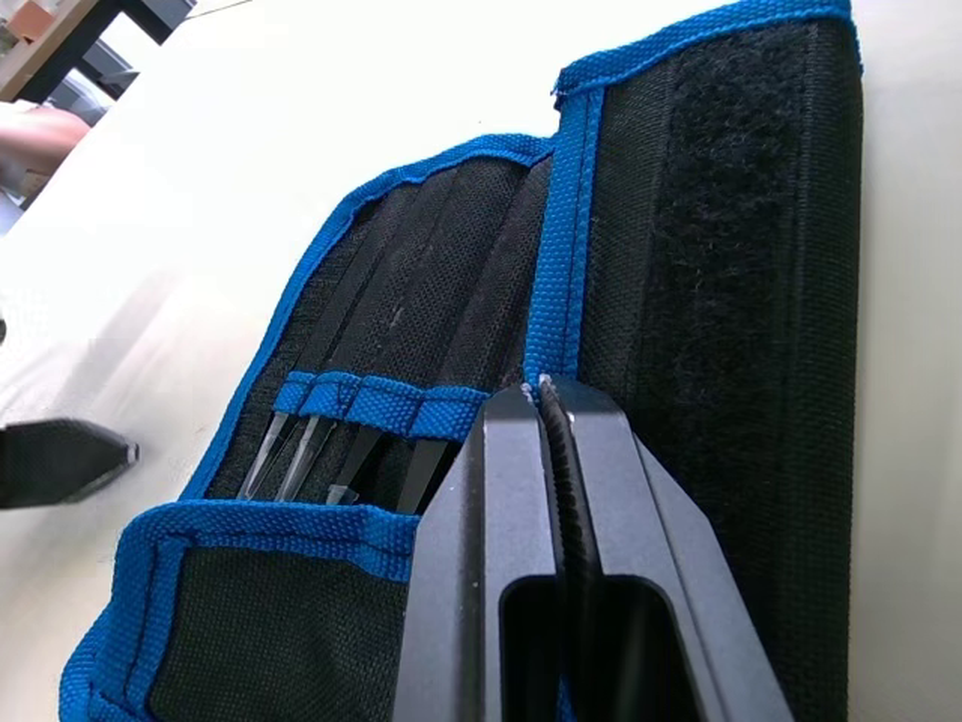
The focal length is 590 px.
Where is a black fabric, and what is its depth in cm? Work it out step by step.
Location: (719, 327)
Opposite edges: (581, 365), (853, 372)
Span in the image = sqrt((853 - 581)^2 + (372 - 365)^2) = 272 px
Actual span ≈ 4.3 cm
Distance from the camera = focal length * actual span / span in the image = 590 * 4.3 / 272 = 9.3 cm
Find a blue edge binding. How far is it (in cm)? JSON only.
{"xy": [108, 685], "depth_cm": 11.8}
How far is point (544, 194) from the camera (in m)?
0.137
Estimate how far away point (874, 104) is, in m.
0.111
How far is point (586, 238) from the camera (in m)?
0.115
